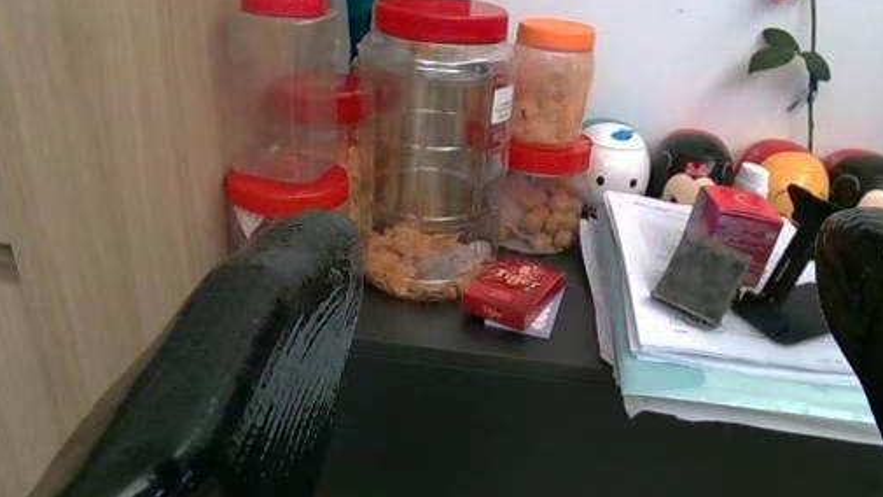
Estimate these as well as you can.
Edge to edge, how wide is the small red packet? Round it. Tell me briefly.
roughly 0.06 m

What's the distance from my viewpoint to the small red packet? Round it. Tell me briefly.
About 0.62 m.

